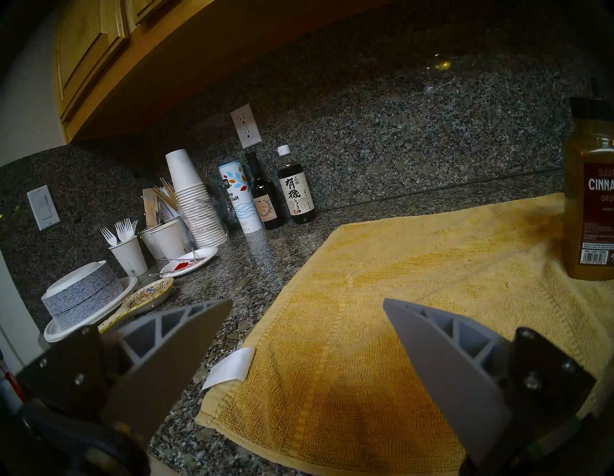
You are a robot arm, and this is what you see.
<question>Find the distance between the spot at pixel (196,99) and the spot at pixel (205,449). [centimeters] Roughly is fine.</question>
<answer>82cm.</answer>
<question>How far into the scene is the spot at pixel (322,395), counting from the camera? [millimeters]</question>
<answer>165mm.</answer>
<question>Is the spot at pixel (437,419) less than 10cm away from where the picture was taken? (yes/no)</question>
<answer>No.</answer>
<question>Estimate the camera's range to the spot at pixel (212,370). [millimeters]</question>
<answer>218mm.</answer>
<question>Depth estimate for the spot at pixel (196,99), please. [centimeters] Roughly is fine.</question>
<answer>66cm.</answer>
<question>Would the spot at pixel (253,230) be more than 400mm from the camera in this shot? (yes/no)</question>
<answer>Yes.</answer>
